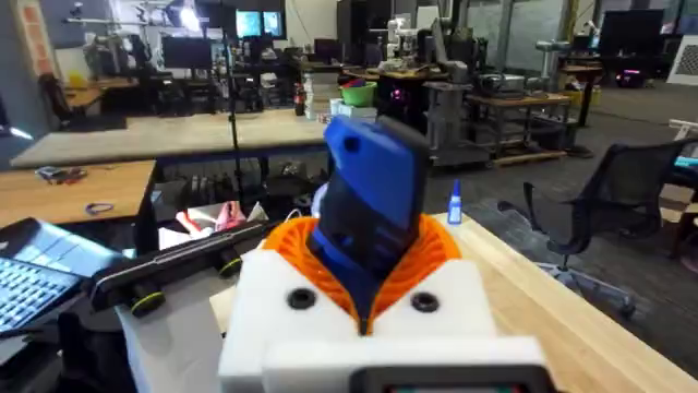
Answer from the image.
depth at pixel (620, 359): 59 centimeters
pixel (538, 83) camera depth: 422 centimeters
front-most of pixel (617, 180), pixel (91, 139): Pixel (617, 180)
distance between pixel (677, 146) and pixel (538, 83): 282 centimeters
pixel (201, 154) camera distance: 203 centimeters
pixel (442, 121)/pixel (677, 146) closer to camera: Pixel (677, 146)
